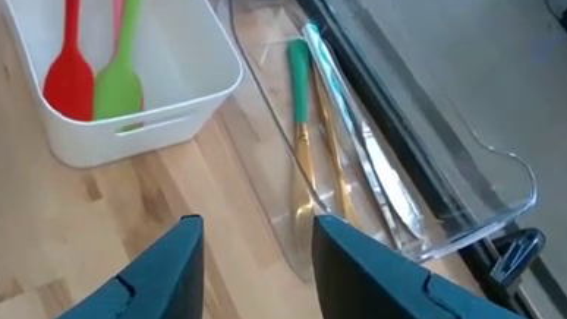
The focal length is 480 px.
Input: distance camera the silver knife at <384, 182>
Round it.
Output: 43cm
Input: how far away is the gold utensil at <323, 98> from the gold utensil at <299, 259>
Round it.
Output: 16cm
